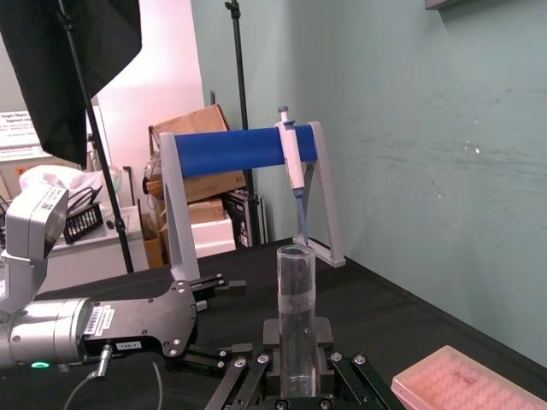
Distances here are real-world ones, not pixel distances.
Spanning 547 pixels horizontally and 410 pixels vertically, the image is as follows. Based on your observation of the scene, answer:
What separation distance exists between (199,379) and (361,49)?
908 mm

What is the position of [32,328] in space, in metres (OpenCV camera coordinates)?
(-0.204, 0.099, 0.278)

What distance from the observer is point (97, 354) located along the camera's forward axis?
0.30 m

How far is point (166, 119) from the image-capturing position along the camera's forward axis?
252.9cm

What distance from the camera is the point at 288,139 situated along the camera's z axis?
1.932ft

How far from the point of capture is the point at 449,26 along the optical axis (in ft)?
2.27

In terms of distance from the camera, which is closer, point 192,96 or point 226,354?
point 226,354

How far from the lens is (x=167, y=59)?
244.9 centimetres

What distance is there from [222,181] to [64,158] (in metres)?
0.90

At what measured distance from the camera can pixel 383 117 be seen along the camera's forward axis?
0.91 metres

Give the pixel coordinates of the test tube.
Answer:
[296, 299]

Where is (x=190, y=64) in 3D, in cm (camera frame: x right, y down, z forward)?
(-64.9, -109.4, 250.7)

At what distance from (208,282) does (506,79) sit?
642 mm

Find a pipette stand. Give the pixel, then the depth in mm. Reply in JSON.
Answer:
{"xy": [235, 152], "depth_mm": 572}

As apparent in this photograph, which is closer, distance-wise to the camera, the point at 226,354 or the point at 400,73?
the point at 226,354

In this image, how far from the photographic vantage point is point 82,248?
1087mm

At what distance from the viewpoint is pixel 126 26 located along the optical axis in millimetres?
1050

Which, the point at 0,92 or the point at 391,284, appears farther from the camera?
the point at 0,92

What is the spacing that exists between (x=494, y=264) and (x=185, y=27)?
2.54 metres
